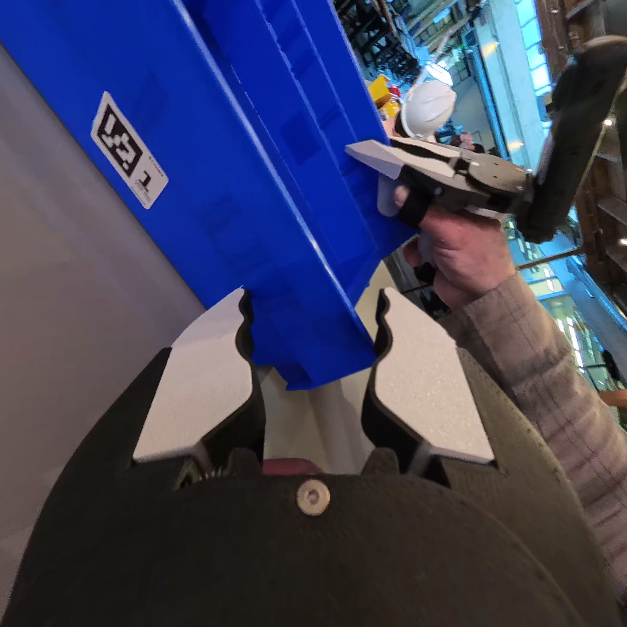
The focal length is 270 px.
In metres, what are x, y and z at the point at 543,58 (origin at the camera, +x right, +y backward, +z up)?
(3.904, -4.461, 4.310)

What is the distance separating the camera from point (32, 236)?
0.390 ft

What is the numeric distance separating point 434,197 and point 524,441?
8.56 inches

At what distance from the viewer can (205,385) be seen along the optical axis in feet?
0.247

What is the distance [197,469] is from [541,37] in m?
7.394

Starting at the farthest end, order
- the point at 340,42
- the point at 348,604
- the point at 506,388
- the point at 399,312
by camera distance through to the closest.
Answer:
the point at 506,388 > the point at 340,42 > the point at 399,312 > the point at 348,604

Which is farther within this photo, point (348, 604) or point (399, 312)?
point (399, 312)

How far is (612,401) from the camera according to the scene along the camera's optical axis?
3.485 metres

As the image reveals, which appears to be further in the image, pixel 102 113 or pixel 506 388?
pixel 506 388

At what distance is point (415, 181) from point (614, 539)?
0.353 m

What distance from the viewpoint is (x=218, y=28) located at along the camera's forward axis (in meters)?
0.246

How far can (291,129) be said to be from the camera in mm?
267

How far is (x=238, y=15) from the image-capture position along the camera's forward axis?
0.235 meters

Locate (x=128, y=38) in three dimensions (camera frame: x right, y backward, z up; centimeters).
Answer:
(-6.7, -9.7, 10.0)

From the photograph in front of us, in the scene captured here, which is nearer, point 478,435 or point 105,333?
point 478,435

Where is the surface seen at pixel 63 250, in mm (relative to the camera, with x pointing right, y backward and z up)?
(-117, -126, 30)

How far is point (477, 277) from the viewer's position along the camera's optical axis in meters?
0.244

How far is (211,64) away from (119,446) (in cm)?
11.9

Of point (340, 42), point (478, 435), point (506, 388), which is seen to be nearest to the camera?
point (478, 435)

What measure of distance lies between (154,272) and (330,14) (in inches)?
9.89

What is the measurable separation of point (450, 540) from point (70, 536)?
6.6 cm

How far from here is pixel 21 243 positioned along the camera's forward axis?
0.379ft

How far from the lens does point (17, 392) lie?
0.104 metres
